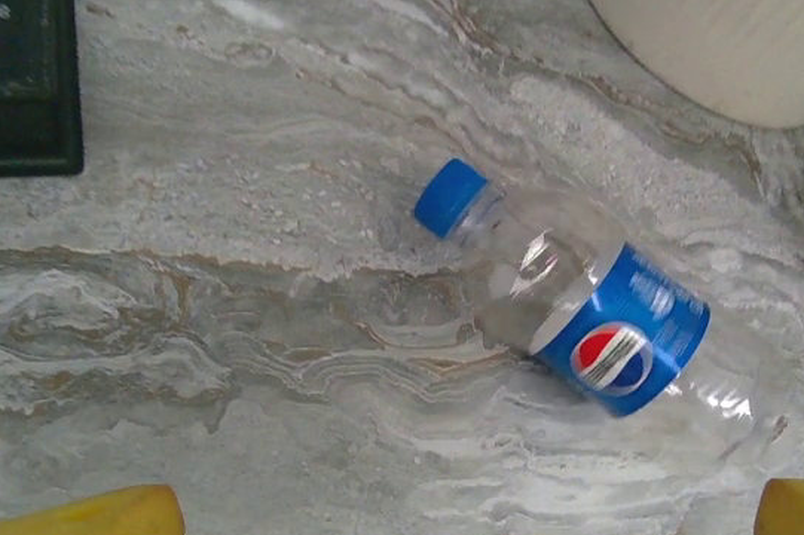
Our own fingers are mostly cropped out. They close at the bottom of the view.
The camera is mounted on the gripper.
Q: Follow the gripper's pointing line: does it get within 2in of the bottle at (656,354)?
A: No
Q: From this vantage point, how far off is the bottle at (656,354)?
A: About 8in.
